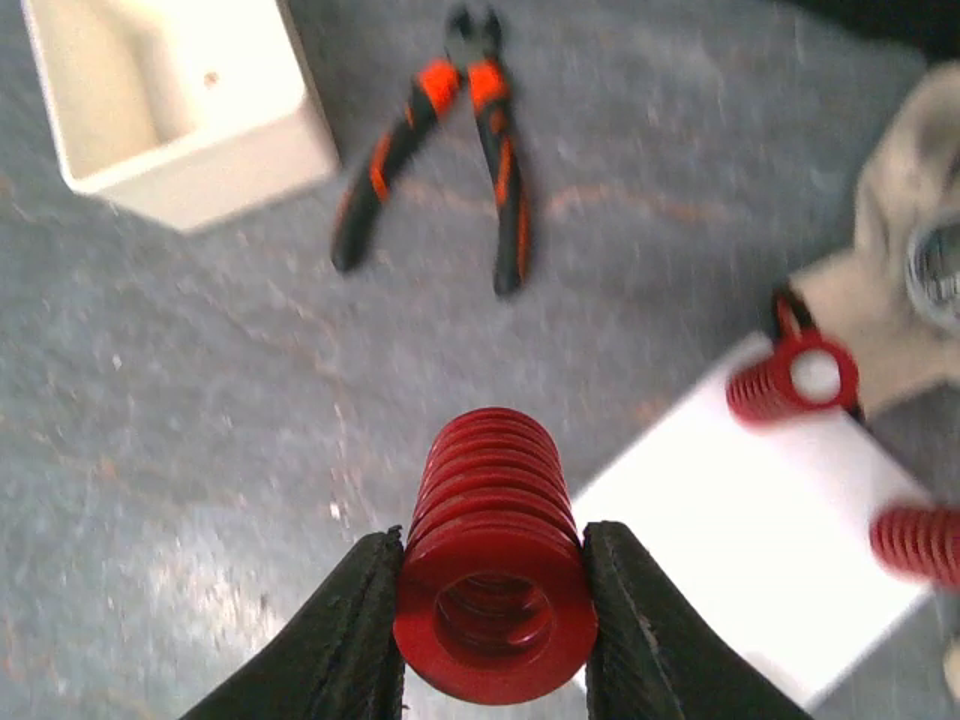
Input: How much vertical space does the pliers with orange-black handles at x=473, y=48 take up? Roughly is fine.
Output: 0.02 meters
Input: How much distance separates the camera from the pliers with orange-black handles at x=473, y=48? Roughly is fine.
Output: 0.29 meters
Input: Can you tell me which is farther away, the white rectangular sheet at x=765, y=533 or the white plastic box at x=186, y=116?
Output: the white plastic box
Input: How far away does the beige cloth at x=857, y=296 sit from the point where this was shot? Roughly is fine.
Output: 0.25 meters
